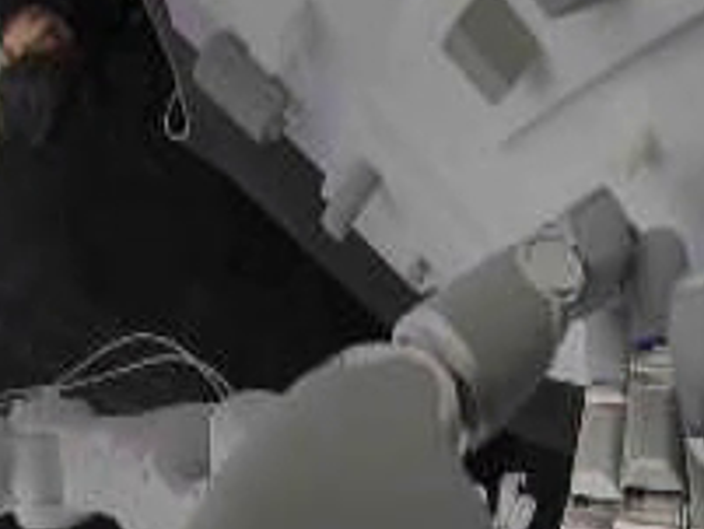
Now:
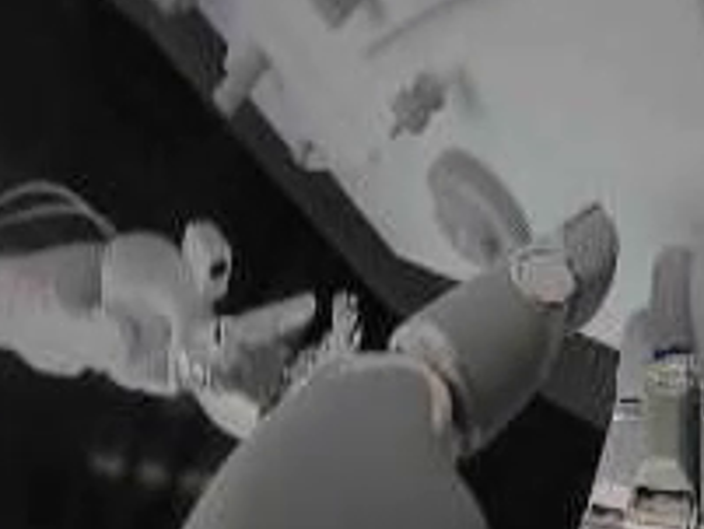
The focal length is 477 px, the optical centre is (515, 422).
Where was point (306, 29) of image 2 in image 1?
[432, 126]
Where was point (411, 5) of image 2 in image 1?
[597, 58]
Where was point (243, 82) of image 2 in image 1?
[346, 211]
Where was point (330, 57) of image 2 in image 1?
[459, 158]
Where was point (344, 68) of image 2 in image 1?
[481, 167]
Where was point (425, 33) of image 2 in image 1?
[605, 99]
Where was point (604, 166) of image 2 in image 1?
out of view
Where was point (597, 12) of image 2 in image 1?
out of view
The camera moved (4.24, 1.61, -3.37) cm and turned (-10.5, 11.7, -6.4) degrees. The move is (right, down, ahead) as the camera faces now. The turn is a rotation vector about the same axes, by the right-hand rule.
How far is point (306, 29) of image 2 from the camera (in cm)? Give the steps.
Same point in image 1: (432, 126)
Lens distortion: too large to triangulate
Depth ≈ 18.3 cm
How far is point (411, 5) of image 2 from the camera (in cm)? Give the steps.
Same point in image 1: (597, 58)
Lens distortion: too large to triangulate
Depth ≈ 12.7 cm
